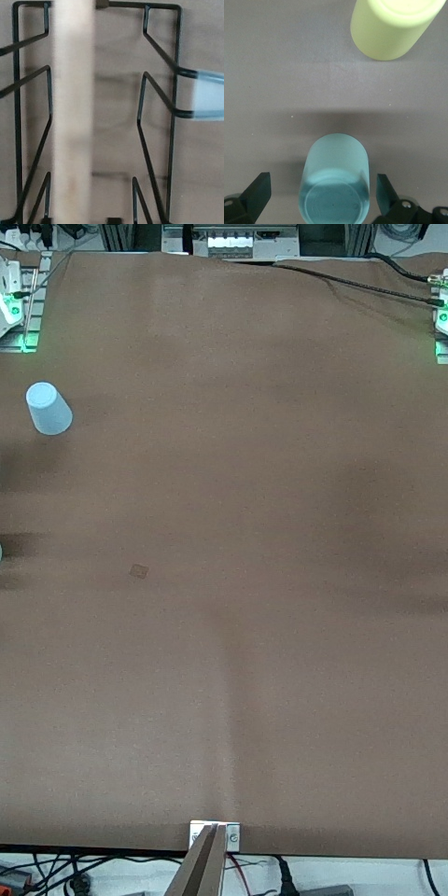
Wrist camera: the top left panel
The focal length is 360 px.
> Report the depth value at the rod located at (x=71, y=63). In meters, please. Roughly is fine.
Roughly 0.10 m.
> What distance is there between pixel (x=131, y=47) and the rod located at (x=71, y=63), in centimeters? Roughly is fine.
Roughly 19 cm.
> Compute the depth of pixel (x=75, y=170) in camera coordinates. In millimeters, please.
Roughly 106 mm.
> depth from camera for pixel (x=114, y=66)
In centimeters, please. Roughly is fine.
Roughly 29 cm.
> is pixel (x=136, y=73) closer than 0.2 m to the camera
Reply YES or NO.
NO.
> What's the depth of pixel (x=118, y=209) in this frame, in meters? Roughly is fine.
Roughly 0.32 m.
